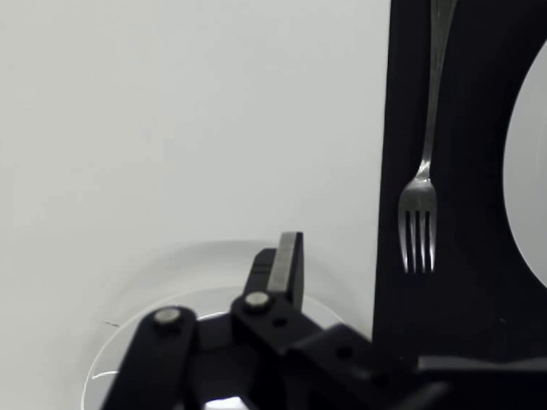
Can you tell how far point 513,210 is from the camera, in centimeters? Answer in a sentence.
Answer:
In camera coordinates, point 513,210 has a depth of 27.8 cm.
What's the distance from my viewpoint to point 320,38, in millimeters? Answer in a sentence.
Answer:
The range from the camera to point 320,38 is 266 mm.
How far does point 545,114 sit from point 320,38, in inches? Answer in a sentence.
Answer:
Measured point to point, point 320,38 and point 545,114 are 5.3 in apart.
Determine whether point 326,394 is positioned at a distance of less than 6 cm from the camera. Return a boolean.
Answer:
false
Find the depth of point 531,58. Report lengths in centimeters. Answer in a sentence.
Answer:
Looking through the camera, point 531,58 is about 26.9 cm away.
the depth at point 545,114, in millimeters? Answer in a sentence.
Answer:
From the lens, point 545,114 is about 262 mm away.
